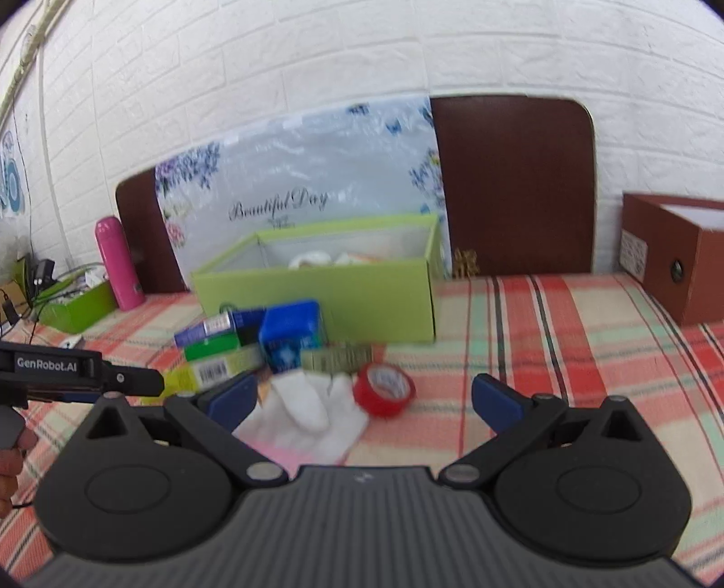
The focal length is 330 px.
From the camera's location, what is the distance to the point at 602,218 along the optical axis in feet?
1.238

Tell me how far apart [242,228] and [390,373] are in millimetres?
360

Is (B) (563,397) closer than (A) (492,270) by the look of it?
Yes

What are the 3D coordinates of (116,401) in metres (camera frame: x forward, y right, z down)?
(0.070, -0.068, 0.030)

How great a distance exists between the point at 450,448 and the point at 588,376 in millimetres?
137

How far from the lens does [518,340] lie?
0.299m

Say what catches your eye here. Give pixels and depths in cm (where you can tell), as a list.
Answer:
- brown box (679,258)
- blue square tin (292,330): 28.4 cm
- green open box (362,299): 31.3 cm

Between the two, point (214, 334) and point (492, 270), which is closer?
point (214, 334)

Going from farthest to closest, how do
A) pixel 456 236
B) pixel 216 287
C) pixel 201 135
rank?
pixel 201 135, pixel 456 236, pixel 216 287

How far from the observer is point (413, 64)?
36.3 centimetres

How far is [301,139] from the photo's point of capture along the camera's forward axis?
1.379 ft

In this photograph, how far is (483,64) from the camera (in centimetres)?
33.9

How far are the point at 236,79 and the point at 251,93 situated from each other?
0.041 metres

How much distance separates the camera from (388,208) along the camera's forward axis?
433 mm

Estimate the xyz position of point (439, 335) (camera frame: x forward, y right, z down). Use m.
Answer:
(0.334, 0.078, 0.044)

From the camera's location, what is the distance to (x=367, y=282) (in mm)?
302

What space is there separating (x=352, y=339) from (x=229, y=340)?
125 mm

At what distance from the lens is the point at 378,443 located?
0.228m
